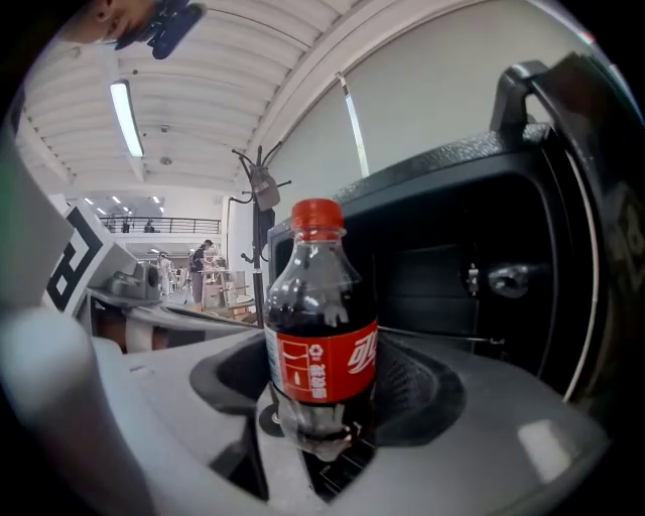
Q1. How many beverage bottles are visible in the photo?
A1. There is one beverage bottle visible in the photo.

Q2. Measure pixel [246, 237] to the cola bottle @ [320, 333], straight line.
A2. roughly 2.53 metres

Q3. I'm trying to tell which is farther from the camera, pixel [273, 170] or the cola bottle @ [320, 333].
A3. pixel [273, 170]

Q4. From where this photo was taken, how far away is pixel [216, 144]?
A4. roughly 1.74 metres

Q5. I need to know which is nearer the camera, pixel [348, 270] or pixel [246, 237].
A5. pixel [348, 270]

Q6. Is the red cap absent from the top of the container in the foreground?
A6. No, the red cap is in place on top of the container.

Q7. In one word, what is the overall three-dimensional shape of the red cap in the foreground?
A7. Cylindrical

